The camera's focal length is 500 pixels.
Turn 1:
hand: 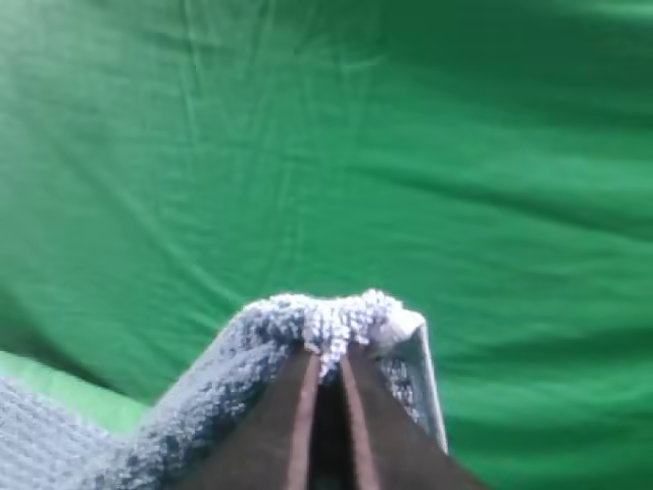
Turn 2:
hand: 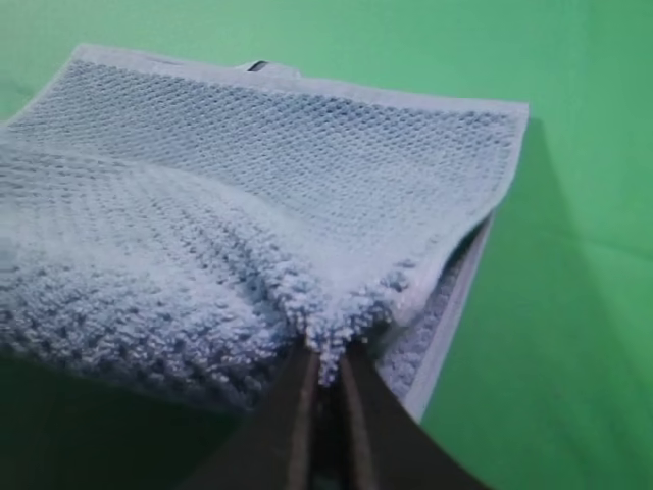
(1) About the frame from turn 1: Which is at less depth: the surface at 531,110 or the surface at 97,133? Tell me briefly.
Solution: The surface at 531,110 is nearer.
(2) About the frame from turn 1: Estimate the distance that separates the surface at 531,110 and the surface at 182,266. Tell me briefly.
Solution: roughly 33.8 cm
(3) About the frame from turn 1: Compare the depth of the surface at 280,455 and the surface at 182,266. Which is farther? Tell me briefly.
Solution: The surface at 182,266 is the farther one.
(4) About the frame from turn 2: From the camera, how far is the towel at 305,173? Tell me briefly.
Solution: About 35.5 cm.
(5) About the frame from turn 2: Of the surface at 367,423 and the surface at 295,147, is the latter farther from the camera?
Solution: yep
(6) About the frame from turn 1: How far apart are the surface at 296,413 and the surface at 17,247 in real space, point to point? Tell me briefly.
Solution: ~58.3 cm
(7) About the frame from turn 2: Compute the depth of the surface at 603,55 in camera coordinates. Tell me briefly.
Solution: The camera is 38.0 cm from the surface at 603,55.
